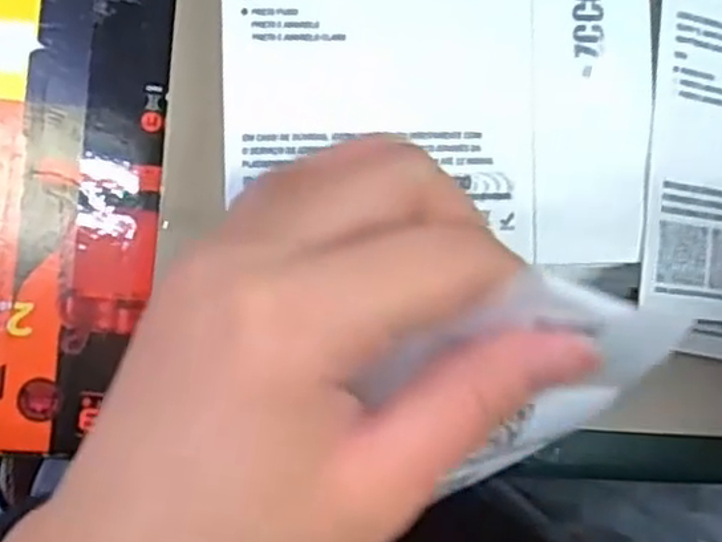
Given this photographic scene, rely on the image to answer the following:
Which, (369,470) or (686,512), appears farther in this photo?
(686,512)

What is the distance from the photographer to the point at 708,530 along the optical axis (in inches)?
17.44

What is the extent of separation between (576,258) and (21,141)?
0.158m

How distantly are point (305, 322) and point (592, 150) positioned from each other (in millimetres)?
123

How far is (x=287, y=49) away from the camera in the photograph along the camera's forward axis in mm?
220

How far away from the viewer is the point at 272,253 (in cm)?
15.1

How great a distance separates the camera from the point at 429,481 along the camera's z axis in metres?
0.159

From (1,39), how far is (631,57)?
17.6cm

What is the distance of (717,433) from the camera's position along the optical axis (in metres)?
0.277

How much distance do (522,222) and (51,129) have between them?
0.135 m

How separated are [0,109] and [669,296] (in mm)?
193

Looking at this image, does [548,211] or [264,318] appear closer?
[264,318]

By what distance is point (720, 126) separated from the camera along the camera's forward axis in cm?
24.3

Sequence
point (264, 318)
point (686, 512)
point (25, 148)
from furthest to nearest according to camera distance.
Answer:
point (686, 512) > point (25, 148) > point (264, 318)

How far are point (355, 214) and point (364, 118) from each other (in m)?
0.071

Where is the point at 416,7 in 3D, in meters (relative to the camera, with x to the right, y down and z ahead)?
(0.014, -0.068, 0.223)

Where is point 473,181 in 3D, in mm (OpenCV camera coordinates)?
(29, -24, 229)

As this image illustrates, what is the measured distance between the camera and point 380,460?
0.154 m

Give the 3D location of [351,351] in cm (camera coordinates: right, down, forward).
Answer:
(-0.2, 1.3, 14.4)

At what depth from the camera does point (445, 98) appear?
22.6 centimetres

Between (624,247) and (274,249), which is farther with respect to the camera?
(624,247)

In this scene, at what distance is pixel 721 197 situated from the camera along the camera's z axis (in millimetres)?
245

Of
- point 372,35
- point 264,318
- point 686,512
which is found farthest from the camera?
point 686,512
